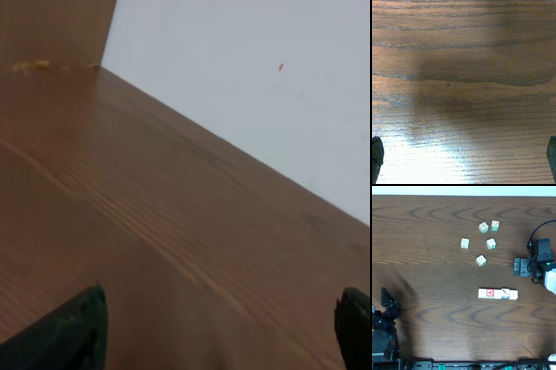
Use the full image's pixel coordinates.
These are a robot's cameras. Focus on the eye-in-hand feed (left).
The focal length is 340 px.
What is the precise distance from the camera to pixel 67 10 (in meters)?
0.605

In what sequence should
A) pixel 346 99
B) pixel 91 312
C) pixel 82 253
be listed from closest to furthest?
pixel 91 312 → pixel 82 253 → pixel 346 99

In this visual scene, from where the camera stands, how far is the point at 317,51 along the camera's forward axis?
53.8 cm

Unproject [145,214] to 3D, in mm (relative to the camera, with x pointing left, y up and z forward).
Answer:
(43, -34, 397)

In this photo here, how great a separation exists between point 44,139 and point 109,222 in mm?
161

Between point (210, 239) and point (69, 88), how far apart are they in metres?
0.382

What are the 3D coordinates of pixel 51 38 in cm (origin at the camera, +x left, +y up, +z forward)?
(22.7, 25.0, 60.9)

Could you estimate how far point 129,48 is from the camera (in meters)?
0.697

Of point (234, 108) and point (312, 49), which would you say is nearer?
point (312, 49)

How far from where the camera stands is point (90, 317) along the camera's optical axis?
86mm

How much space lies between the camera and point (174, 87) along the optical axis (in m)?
0.678

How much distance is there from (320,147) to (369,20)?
211 mm

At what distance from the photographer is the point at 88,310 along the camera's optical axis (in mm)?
86

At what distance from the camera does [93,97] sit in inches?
23.87

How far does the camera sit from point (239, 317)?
0.319 metres

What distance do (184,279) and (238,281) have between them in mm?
61

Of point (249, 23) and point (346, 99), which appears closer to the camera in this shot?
point (346, 99)

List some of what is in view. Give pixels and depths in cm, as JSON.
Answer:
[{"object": "white wall", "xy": [359, 110], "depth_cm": 53.5}]
